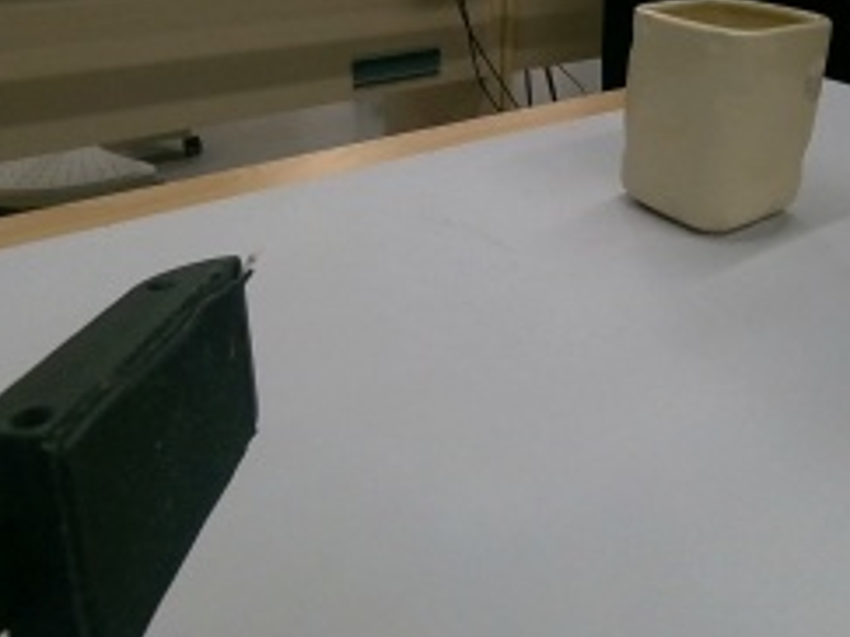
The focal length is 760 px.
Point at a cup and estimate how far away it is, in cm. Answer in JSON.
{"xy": [729, 61], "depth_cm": 35.5}
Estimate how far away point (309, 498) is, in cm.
23.7
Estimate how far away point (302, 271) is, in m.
0.366
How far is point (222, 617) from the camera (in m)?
0.199
